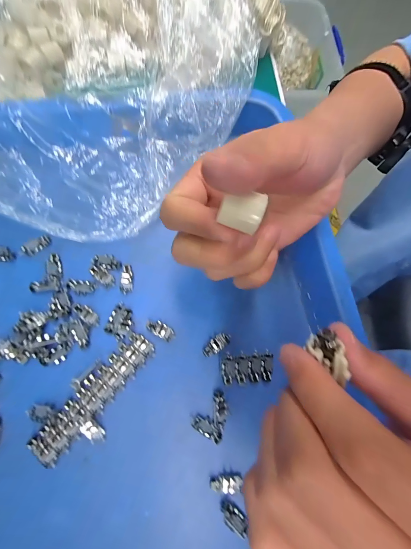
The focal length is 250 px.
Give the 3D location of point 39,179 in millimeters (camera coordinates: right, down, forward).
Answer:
(-161, -92, 243)

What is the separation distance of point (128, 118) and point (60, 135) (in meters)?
0.069

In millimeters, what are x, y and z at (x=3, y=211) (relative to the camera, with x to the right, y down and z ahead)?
(-164, -51, 204)

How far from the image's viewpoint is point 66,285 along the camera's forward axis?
0.215 meters

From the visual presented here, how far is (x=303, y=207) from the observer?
168 mm

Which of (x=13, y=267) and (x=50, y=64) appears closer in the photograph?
(x=13, y=267)

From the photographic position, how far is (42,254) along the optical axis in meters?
0.224

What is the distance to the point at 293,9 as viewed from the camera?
0.957 m

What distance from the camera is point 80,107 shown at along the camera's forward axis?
0.235 meters

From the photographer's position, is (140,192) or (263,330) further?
(140,192)

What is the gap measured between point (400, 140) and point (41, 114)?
361 millimetres

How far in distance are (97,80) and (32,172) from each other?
13.2 centimetres

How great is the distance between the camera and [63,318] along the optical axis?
0.203 meters

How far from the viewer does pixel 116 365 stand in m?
0.197

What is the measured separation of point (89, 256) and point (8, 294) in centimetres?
7.3

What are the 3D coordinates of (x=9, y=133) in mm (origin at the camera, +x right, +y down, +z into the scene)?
(-187, -135, 240)

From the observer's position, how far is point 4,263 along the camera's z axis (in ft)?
0.722

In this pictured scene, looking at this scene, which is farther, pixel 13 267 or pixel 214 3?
pixel 214 3

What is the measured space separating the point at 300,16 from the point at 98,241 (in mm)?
1311

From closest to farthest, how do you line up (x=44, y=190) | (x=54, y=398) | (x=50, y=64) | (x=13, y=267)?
(x=54, y=398)
(x=13, y=267)
(x=44, y=190)
(x=50, y=64)

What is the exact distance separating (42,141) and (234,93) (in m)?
0.195

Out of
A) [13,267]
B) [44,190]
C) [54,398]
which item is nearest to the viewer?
[54,398]

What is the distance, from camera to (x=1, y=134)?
0.784 feet
